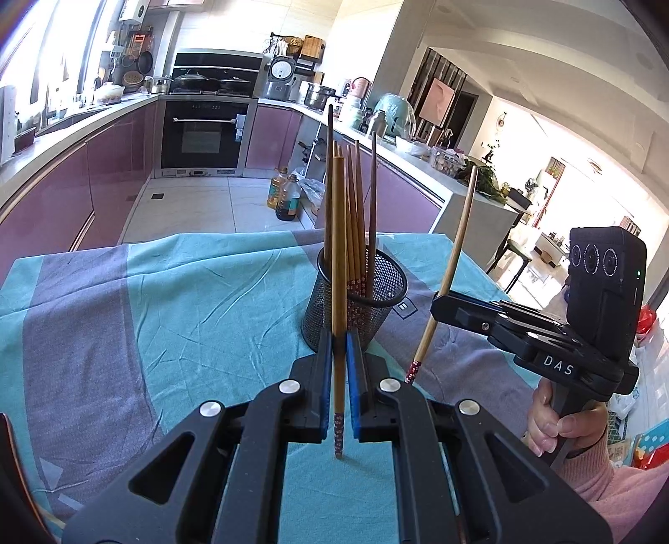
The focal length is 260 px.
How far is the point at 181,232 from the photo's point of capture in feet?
4.593

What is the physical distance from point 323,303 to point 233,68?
2565 mm

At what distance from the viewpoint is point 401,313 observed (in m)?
0.343

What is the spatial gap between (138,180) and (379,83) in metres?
1.899

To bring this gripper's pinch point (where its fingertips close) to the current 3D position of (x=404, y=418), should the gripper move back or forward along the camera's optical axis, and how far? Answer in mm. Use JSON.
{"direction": "back", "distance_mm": 69}

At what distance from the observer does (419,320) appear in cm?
34.4

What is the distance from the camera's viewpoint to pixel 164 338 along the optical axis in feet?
0.676

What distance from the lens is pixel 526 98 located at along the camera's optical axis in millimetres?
2539

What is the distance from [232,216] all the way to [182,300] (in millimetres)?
1611

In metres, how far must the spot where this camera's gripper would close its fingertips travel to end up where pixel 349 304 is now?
0.079

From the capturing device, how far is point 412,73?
2.444 metres

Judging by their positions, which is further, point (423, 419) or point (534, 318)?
point (534, 318)

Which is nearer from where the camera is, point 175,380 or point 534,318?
point 534,318

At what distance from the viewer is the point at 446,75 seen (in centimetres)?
272.6

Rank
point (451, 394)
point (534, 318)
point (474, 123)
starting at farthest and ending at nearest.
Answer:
1. point (474, 123)
2. point (451, 394)
3. point (534, 318)

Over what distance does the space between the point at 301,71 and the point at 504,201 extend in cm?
232.9

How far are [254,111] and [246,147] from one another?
34.9cm

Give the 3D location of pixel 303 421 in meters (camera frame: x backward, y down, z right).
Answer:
(-0.066, 0.045, -0.010)

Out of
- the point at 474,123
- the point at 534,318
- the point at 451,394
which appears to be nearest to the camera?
the point at 534,318

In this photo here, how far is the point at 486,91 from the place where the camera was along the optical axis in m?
3.113

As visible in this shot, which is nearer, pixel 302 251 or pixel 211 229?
pixel 302 251

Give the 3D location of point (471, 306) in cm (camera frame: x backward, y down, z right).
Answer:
(-14.8, 2.3, 8.6)

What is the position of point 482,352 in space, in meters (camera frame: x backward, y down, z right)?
(-0.326, 0.122, 0.217)

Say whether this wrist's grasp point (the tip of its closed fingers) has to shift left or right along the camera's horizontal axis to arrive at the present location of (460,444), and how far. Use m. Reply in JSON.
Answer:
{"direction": "right", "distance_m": 0.035}

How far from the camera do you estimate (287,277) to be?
1.085 feet

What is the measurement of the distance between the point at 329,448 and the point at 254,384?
0.088 meters

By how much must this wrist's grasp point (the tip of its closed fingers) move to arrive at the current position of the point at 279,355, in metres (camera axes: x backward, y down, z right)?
(-0.112, 0.050, -0.056)
